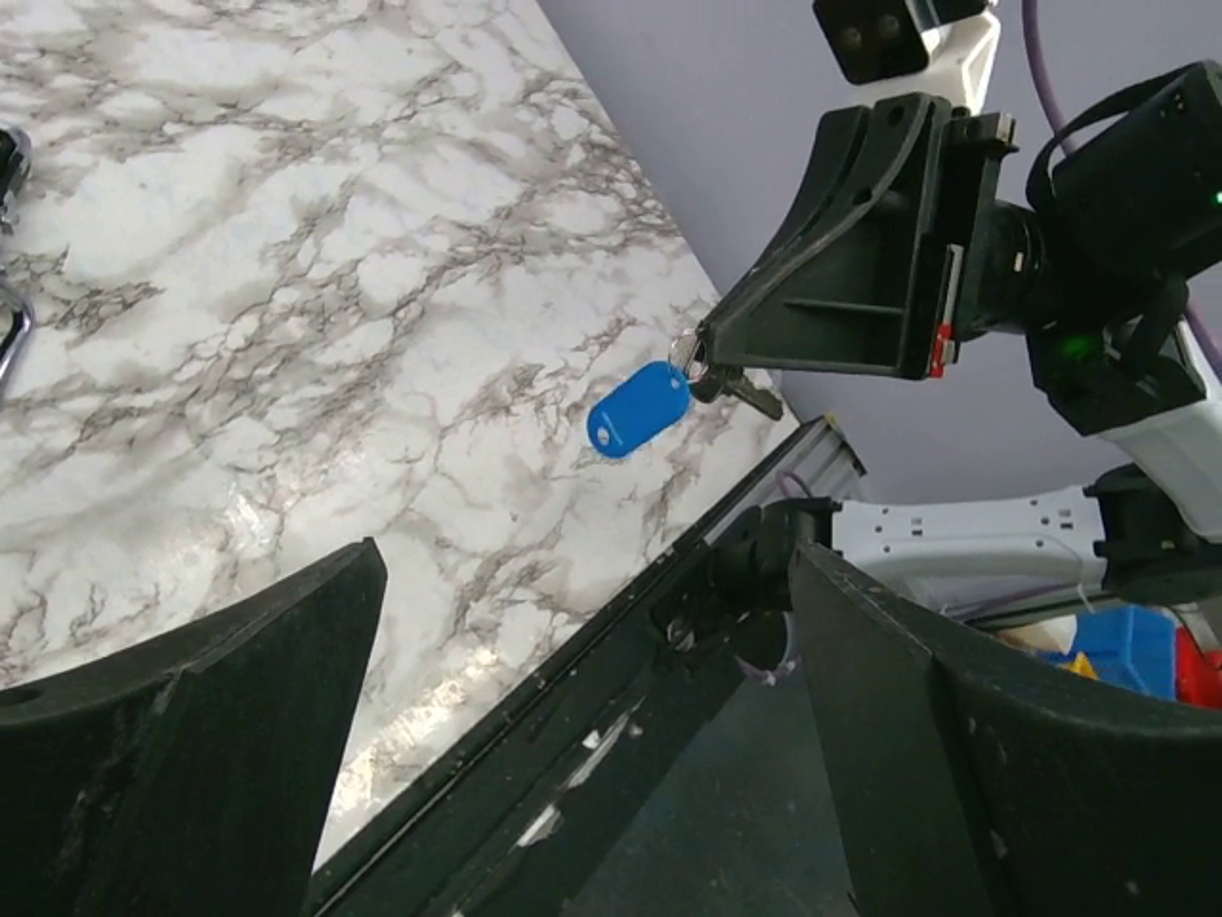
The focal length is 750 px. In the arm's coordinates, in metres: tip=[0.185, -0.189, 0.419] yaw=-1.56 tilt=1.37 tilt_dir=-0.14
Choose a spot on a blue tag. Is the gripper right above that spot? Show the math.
Blue tag: at (636, 413)
Where the gripper would land: (209, 734)
Offset right in the image: about 0.061 m
Offset up in the image: about 0.083 m
Image right, in the arm's axes = (cos(yaw), sin(yaw)) = (cos(-1.56), sin(-1.56)) = (0.011, -1.000)
Image up, in the arm's axes = (-sin(yaw), cos(yaw)) = (1.000, 0.011)
Move = offset right * image right + offset up * image up = 0.061 * (0.011, -1.000) + 0.083 * (1.000, 0.011) = (0.084, -0.060) m
Target = tip + move = (0.185, -0.189) + (0.084, -0.060) = (0.269, -0.249) m
Length of the move = sqrt(0.084^2 + (-0.060)^2) = 0.103 m
Lined up (within 0.02 m)? 0.103 >= 0.02, so no
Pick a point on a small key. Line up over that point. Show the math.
Small key: at (741, 394)
Where the gripper would land: (209, 734)
Offset right in the image: about 0.097 m
Offset up in the image: about 0.095 m
Image right, in the arm's axes = (cos(yaw), sin(yaw)) = (cos(-1.56), sin(-1.56)) = (0.011, -1.000)
Image up, in the arm's axes = (-sin(yaw), cos(yaw)) = (1.000, 0.011)
Move = offset right * image right + offset up * image up = 0.097 * (0.011, -1.000) + 0.095 * (1.000, 0.011) = (0.096, -0.096) m
Target = tip + move = (0.185, -0.189) + (0.096, -0.096) = (0.281, -0.285) m
Length of the move = sqrt(0.096^2 + (-0.096)^2) = 0.136 m
Lined up before moving (within 0.02 m)? 0.136 >= 0.02, so no
